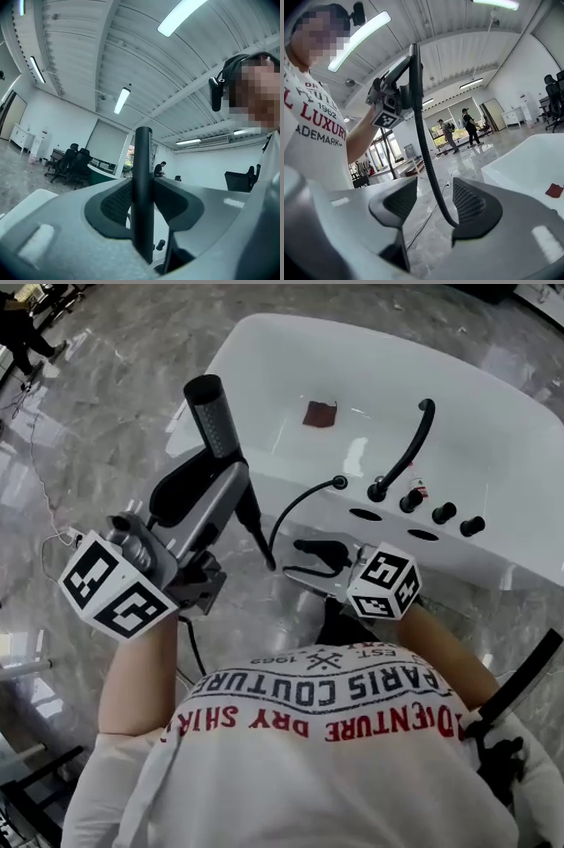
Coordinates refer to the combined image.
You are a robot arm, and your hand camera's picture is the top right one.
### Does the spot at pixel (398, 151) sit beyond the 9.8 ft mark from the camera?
yes

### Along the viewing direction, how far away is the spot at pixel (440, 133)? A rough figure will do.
About 15 ft.

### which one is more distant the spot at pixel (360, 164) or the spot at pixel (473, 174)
Farther: the spot at pixel (360, 164)

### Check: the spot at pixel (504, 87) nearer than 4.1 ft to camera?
no

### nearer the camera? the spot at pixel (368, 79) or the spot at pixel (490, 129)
The nearer one is the spot at pixel (368, 79).

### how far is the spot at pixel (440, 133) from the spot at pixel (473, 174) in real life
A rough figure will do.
Estimated: 11 ft.

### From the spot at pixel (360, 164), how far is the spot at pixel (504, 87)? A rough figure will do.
I get 33 ft.

